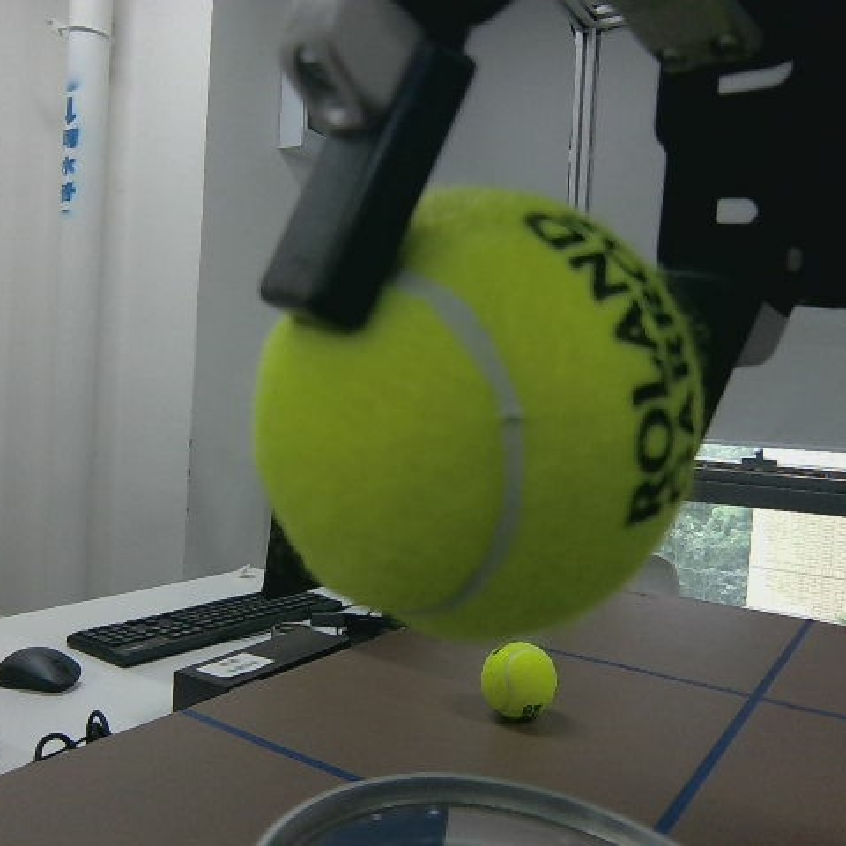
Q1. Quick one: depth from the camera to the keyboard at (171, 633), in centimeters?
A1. About 119.7 centimeters from the camera.

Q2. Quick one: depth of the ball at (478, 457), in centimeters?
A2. About 10.5 centimeters from the camera.

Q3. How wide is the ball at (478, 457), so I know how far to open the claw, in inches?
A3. Close to 2.6 inches.

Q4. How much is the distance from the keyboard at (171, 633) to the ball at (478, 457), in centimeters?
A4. Estimated: 119.3 centimeters.

